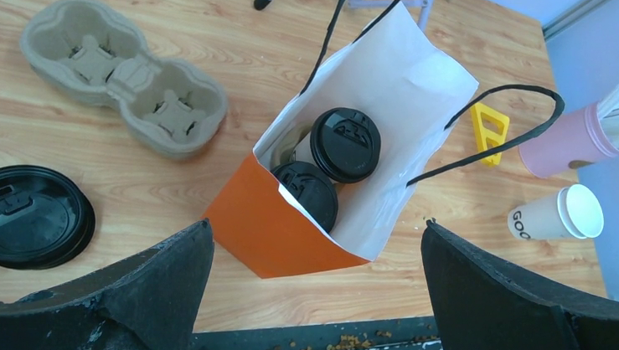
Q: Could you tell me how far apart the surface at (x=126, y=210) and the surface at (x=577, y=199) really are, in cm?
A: 67.0
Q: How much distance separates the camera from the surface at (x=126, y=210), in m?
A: 0.432
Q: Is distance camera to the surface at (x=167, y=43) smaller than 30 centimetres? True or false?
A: False
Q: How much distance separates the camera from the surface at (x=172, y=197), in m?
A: 0.457
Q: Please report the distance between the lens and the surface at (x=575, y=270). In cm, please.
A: 70.8
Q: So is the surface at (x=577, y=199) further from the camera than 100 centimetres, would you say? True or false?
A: False
